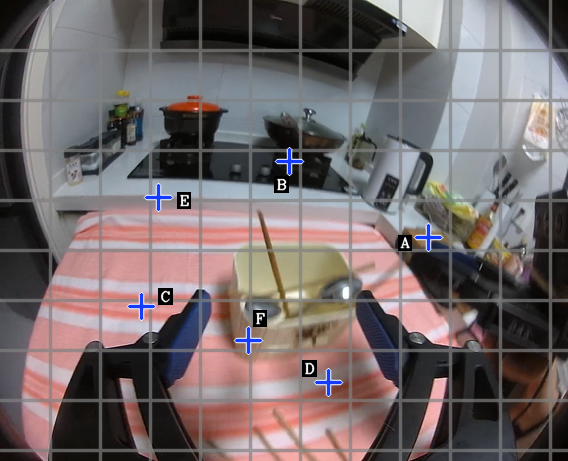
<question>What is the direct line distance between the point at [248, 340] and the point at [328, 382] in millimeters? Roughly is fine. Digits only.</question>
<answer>152</answer>
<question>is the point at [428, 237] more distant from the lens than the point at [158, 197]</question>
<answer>Yes.</answer>
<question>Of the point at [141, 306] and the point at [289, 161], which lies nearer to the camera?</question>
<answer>point at [141, 306]</answer>
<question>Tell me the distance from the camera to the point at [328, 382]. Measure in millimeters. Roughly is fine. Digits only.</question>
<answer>273</answer>
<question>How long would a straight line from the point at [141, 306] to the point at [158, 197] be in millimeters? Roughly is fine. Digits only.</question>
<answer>280</answer>
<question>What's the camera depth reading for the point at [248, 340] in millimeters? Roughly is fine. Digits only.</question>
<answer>238</answer>
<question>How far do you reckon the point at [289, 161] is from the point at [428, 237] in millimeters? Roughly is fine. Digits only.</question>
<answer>541</answer>
